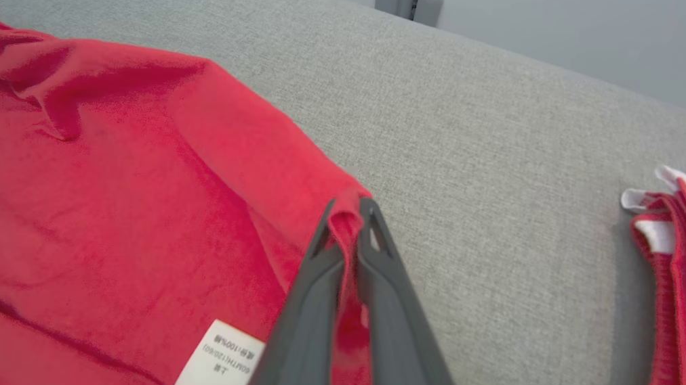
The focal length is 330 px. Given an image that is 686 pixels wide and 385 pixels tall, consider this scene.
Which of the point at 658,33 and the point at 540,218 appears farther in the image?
the point at 658,33

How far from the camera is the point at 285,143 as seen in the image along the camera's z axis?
0.142 metres

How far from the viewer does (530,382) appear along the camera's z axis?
144mm

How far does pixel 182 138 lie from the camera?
0.181m

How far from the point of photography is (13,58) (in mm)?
182

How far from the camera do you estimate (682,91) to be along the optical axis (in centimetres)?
45.4

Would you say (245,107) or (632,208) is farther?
(632,208)

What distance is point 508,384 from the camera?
14.3 cm

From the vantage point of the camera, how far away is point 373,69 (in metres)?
0.240

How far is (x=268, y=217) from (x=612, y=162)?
219 millimetres

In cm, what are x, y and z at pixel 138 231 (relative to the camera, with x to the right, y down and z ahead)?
(-9.9, 1.9, 16.3)

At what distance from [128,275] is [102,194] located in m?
0.049

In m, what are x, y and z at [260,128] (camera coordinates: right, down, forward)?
(-0.036, -0.028, 0.148)

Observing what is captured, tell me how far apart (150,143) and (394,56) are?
0.580ft

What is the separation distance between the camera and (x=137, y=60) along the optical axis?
169mm

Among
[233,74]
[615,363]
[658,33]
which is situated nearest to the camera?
[615,363]

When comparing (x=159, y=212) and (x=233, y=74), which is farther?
(x=233, y=74)

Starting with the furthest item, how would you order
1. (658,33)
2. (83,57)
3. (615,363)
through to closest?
1. (658,33)
2. (83,57)
3. (615,363)

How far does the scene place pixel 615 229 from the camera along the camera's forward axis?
7.11 inches

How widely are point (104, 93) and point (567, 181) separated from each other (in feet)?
0.898

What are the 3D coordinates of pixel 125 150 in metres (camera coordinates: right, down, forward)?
(-0.117, -0.023, 0.181)

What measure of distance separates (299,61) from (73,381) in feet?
0.698

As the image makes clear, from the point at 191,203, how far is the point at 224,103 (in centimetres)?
5.3
